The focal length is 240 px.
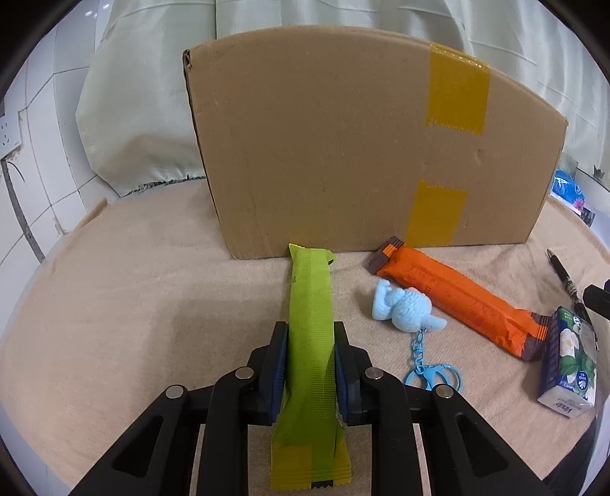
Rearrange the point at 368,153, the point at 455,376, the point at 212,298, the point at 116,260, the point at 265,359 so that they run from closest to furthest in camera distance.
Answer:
1. the point at 265,359
2. the point at 455,376
3. the point at 368,153
4. the point at 212,298
5. the point at 116,260

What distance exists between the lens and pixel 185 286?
0.16m

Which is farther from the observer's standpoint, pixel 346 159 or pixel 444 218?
pixel 444 218

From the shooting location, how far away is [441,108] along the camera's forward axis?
10.4 cm

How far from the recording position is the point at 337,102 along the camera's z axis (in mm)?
107

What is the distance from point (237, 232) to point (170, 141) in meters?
0.28

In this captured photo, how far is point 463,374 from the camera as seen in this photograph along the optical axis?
0.11 meters

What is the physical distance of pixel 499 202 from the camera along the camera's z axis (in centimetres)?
15.3

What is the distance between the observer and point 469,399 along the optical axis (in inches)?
3.70

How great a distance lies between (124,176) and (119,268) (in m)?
0.27

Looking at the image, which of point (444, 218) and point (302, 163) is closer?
point (302, 163)

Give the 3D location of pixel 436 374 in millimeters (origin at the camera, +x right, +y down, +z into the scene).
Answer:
(73, 62, 110)

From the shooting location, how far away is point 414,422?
0.06 metres

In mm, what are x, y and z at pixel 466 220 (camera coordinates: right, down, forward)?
(135, -40, 166)

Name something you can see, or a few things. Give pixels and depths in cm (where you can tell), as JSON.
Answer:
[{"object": "cardboard box", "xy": [343, 152], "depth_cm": 12.9}, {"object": "orange snack packet", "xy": [457, 293], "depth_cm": 12.9}, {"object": "long green snack packet", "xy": [310, 290], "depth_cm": 12.1}, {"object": "black pen", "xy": [568, 278]}, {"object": "tiled wall", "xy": [38, 152]}, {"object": "small tissue pack", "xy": [570, 362]}]

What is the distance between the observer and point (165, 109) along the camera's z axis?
238 millimetres

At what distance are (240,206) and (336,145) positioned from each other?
0.07 metres

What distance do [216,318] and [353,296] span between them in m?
0.09
